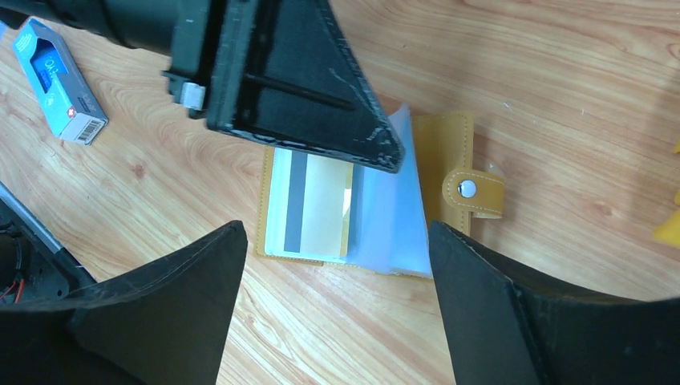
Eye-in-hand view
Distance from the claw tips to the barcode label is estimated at 33cm.
